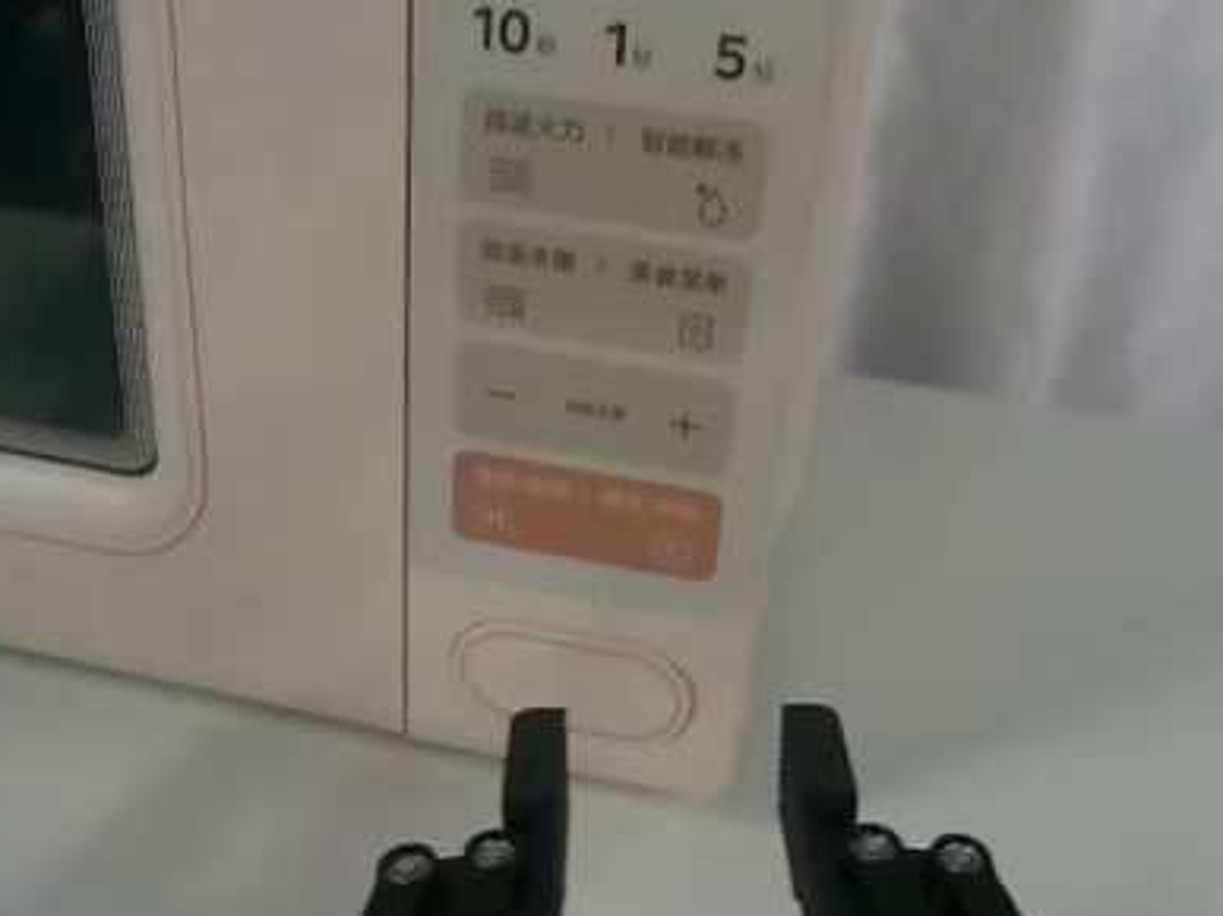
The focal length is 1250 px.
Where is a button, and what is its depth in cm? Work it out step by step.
Position in the image: (570, 405)
Opposite edges: (460, 387), (732, 432)
Size in pixels = √((732 − 460)² + (432 − 387)²) = 276 px
Physical size ≈ 5.8 cm
Depth = focal length × physical size ÷ size in pixels = 1250 × 5.8 ÷ 276 = 26.3 cm
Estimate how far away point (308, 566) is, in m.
0.294
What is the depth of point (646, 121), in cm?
23.1
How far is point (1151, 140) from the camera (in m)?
0.544
